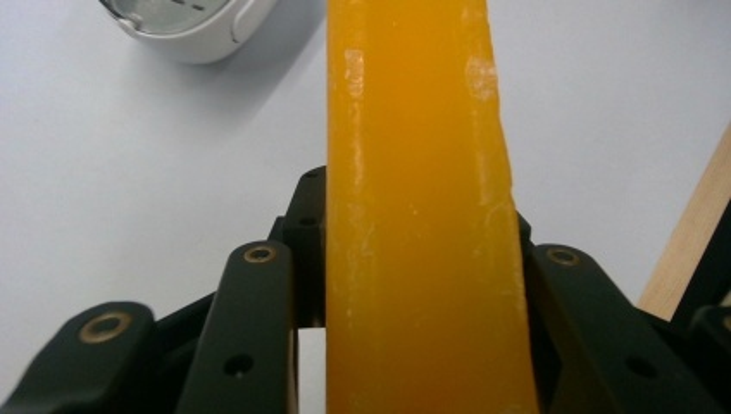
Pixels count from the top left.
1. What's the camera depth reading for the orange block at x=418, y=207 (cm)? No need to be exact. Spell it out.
Seven centimetres
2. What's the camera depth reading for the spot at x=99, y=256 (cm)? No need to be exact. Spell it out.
Twenty centimetres
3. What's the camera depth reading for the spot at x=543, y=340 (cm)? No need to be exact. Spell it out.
Seven centimetres
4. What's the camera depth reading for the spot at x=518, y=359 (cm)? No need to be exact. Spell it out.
Seven centimetres
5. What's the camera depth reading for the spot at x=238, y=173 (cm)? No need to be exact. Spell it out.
Twenty-two centimetres
